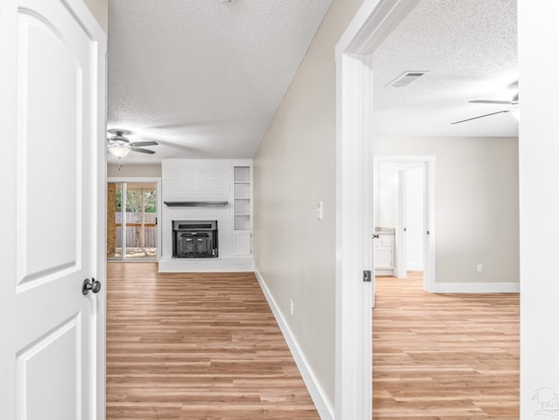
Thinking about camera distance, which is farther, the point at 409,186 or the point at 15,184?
the point at 409,186

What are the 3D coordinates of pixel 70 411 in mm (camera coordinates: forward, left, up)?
(1505, 825, -793)

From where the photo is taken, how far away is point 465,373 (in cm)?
304

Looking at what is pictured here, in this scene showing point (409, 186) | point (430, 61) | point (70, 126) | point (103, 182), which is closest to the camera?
point (70, 126)

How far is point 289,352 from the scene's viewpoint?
3328mm

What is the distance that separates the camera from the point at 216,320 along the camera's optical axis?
4342 millimetres

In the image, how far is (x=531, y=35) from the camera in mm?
721

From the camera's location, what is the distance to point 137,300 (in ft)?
17.5

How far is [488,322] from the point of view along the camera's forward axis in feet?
14.7

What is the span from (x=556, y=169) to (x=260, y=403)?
2292mm

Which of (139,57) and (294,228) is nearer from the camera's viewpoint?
(139,57)

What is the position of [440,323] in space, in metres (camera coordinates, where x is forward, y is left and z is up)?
(4.39, -1.81, -1.27)

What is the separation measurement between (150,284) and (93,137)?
5274 millimetres

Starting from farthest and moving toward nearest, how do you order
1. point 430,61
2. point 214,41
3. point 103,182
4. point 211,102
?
point 211,102, point 430,61, point 214,41, point 103,182

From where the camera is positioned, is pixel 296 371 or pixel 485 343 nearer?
pixel 296 371

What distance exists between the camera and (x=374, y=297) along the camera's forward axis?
5.45 metres

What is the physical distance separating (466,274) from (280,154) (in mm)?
3769

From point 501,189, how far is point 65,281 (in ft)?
20.9

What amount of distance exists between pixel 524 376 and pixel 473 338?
11.8ft

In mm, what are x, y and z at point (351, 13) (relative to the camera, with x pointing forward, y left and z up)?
(1829, -337, 927)

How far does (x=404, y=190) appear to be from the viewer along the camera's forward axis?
24.4 feet

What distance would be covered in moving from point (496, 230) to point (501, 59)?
3.73 meters

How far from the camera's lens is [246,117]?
15.8 feet
